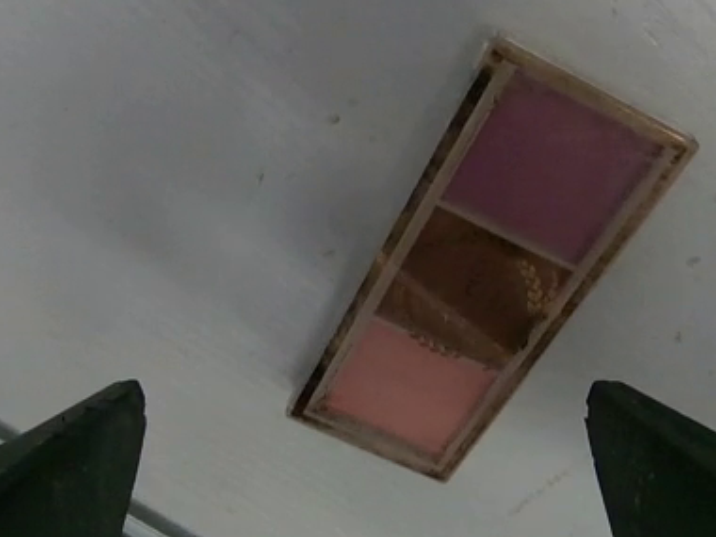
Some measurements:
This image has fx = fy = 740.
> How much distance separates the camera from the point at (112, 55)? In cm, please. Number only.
15.3
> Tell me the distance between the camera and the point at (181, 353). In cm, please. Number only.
18.8
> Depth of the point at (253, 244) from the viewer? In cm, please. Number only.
17.1
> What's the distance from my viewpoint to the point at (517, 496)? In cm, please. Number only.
20.0
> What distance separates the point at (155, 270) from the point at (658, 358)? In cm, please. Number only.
12.1
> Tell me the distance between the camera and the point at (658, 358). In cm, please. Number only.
17.4
